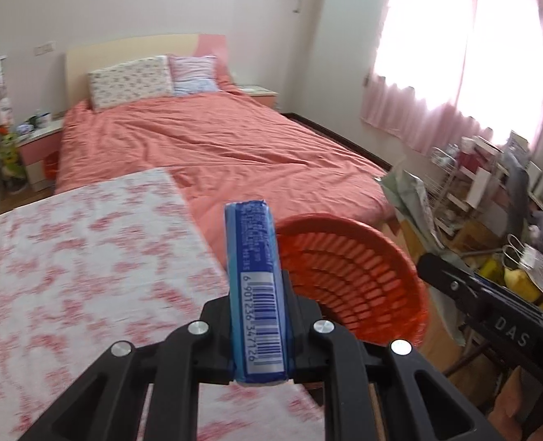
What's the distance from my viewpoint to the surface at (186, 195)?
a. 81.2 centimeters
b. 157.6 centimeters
a
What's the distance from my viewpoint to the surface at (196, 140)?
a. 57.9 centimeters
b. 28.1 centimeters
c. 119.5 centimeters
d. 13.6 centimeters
c
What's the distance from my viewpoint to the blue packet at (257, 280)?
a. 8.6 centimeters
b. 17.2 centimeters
a
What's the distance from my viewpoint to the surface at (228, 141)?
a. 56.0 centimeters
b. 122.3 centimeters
b
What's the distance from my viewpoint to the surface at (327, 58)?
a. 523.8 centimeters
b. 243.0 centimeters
b
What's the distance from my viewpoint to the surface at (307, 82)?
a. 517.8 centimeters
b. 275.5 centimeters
b
